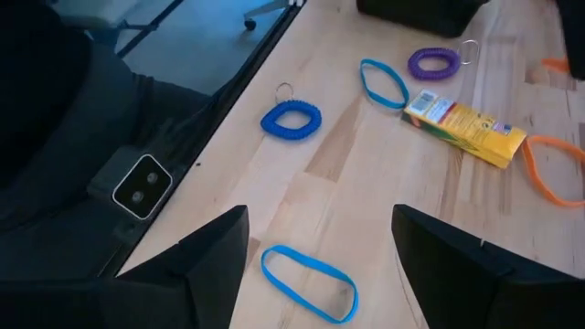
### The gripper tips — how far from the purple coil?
11.5 inches

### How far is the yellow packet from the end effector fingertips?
8.0 inches

